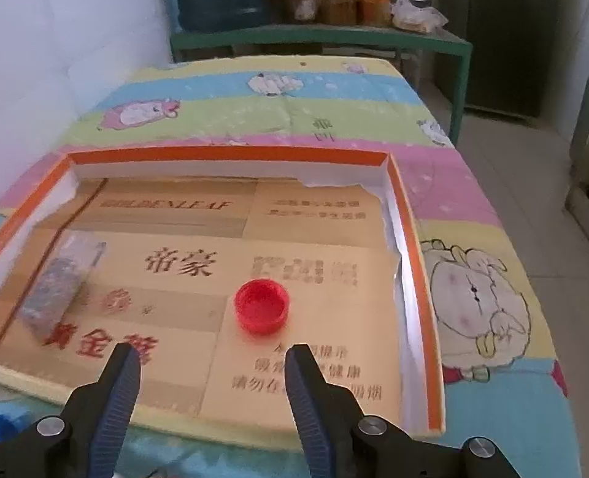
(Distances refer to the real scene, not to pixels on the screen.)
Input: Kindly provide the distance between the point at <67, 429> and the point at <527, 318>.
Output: about 26.1 centimeters
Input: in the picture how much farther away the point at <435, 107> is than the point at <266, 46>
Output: about 90.3 centimeters
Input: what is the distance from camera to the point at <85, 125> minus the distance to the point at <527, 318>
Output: about 23.2 centimeters
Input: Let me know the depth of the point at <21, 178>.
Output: about 35.1 centimeters
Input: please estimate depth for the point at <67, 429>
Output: about 6.4 centimeters
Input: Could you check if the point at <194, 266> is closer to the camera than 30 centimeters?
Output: yes
